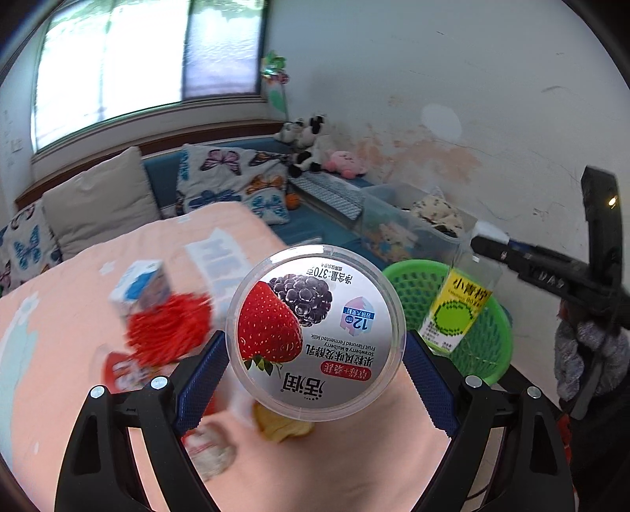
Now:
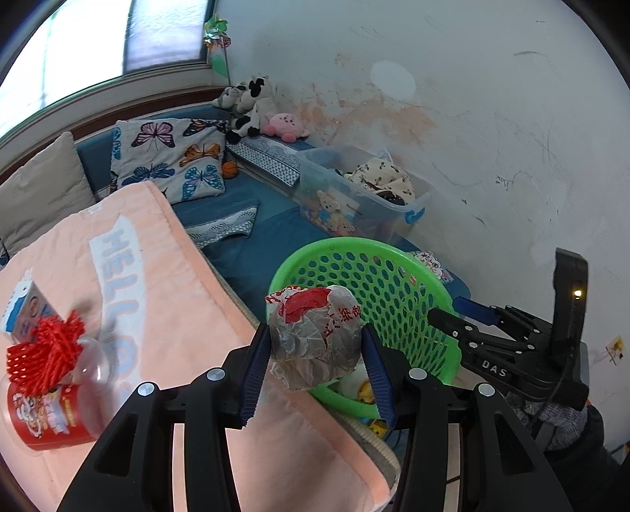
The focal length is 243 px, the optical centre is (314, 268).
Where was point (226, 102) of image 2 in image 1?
[287, 137]
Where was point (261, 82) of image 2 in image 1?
[320, 119]
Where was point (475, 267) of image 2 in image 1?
[516, 294]
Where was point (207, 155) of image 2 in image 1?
[272, 186]
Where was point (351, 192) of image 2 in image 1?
[409, 226]
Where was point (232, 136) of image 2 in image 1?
[294, 169]
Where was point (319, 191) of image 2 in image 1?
[381, 225]
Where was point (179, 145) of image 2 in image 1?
[245, 174]
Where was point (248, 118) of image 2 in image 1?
[309, 154]
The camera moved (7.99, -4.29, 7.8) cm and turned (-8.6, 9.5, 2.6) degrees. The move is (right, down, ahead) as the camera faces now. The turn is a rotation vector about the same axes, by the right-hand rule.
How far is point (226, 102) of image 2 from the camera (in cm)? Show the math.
In image 1: (287, 137)
Lens distortion: too large to triangulate
Depth ≈ 102.4 cm
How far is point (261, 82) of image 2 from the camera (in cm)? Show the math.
In image 1: (320, 119)
Lens distortion: too large to triangulate
Depth ≈ 92.7 cm
